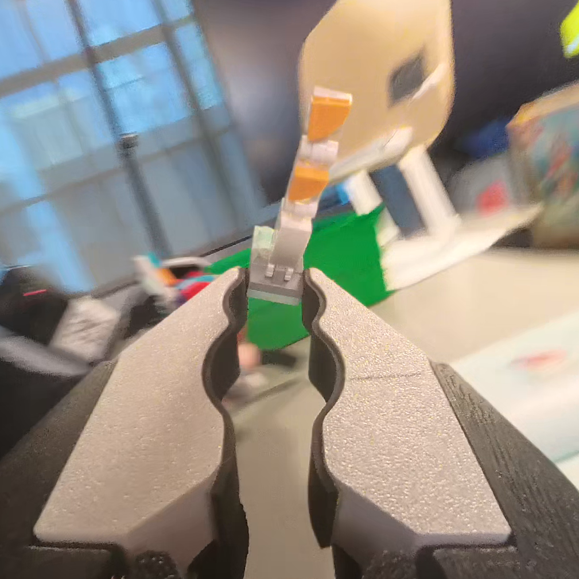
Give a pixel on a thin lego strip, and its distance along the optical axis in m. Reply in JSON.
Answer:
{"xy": [306, 192], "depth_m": 0.112}

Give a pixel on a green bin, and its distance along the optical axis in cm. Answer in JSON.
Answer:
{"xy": [339, 257], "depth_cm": 51.0}

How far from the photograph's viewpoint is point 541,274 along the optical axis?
43.2cm

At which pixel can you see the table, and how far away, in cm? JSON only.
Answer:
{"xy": [470, 282], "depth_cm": 48.7}

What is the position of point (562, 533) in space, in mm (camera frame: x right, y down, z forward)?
(37, 34, 63)

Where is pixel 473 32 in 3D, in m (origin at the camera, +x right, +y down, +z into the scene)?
(0.630, -0.879, 1.671)

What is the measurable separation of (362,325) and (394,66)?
54.2 centimetres

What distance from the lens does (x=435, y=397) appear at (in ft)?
0.284

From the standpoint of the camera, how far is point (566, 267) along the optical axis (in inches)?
16.70

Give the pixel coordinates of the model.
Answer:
(178,282)

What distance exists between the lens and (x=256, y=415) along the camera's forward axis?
36.2cm

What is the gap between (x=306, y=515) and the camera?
0.737 feet

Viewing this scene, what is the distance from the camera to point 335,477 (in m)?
0.071

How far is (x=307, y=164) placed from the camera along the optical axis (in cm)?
10.7

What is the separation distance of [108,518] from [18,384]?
1.265ft

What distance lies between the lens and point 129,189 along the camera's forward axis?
9.700 feet
